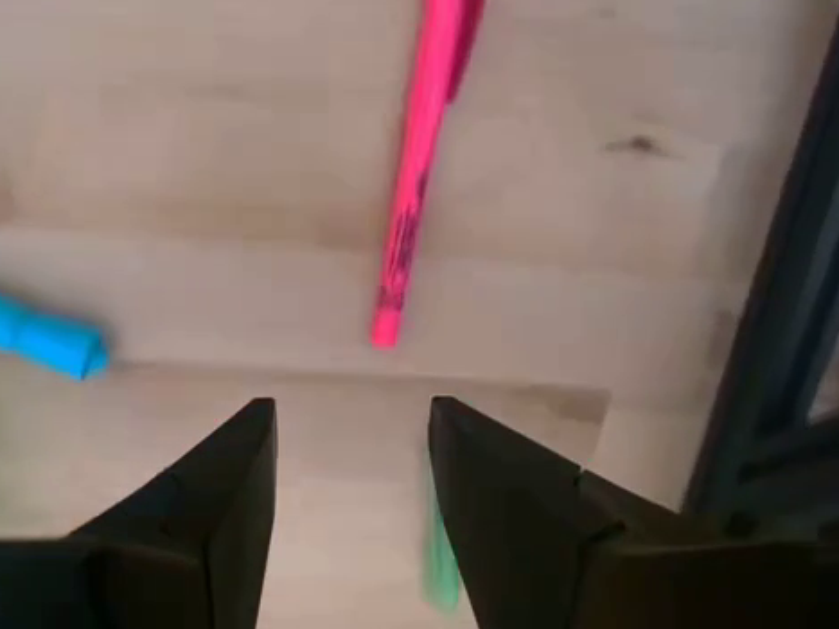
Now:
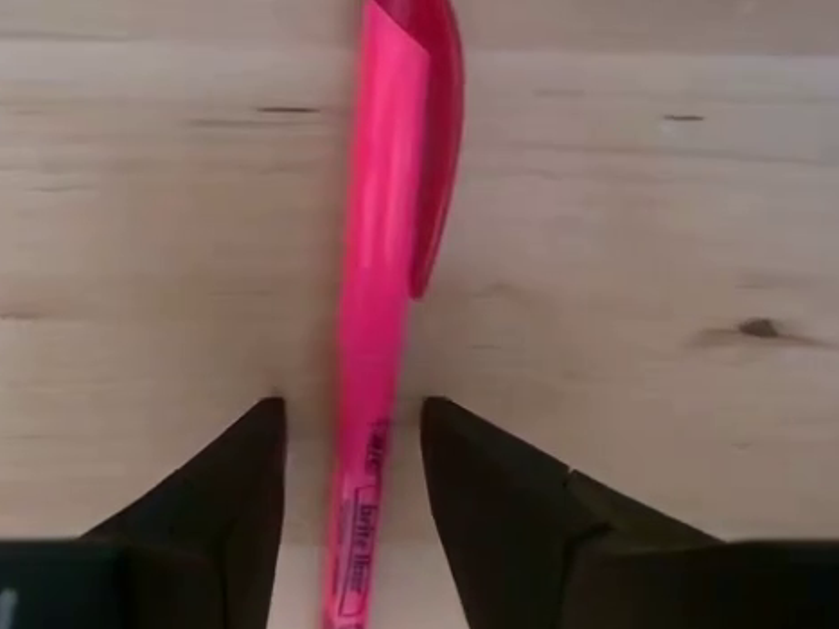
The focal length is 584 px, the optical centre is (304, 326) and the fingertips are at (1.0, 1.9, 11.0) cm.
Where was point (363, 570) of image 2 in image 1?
[406, 259]
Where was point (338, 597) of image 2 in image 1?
[391, 272]
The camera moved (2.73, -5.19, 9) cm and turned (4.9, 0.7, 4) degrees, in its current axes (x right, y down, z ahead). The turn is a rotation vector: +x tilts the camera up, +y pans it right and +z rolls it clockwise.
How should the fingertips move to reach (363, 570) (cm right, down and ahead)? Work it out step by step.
Same point in image 1: (406, 259)
Lens distortion: small
Corrected for the turn = (406, 259) rotated by (-4.9, -0.7, -4) degrees = (395, 303)
Shift in y = 303 − 570 = -267 px
Pixels from centre = 303 − 326 = -23 px
Depth = (focal length × move down − pixels from centre × move ahead) / shift = (584 × (-5.19) − (-23) × 9) / (-267) = (-3030.96 − (-207)) / (-267) = -2823.96 / (-267) = 10.6 cm
Right of the camera = (x − centre x) × depth / focal length = (363 − 304) × 10.6 / 584 = 1.1 cm
Down from the camera = (y − centre y) × depth / focal length = (570 − 326) × 10.6 / 584 = 4.4 cm
From the fingertips = (right, down, depth) − fingertips = (1.1, 4.4, 10.6) − (1.0, 1.9, 11.0) = (0.1, 2.5, -0.4) cm
Between the fingers? no
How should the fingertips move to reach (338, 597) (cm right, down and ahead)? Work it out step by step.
Same point in image 1: (391, 272)
Lens distortion: small
Corrected for the turn = (391, 272) rotated by (-4.9, -0.7, -4) degrees = (381, 316)
Shift in y = 316 − 597 = -281 px
Pixels from centre = 316 − 326 = -10 px
Depth = (focal length × move down − pixels from centre × move ahead) / shift = (584 × (-5.19) − (-10) × 9) / (-281) = (-3030.96 − (-90)) / (-281) = -2940.96 / (-281) = 10.5 cm
Right of the camera = (x − centre x) × depth / focal length = (338 − 304) × 10.5 / 584 = 0.6 cm
Down from the camera = (y − centre y) × depth / focal length = (597 − 326) × 10.5 / 584 = 4.9 cm
From the fingertips = (right, down, depth) − fingertips = (0.6, 4.9, 10.5) − (1.0, 1.9, 11.0) = (-0.4, 3.0, -0.5) cm
Between the fingers? no
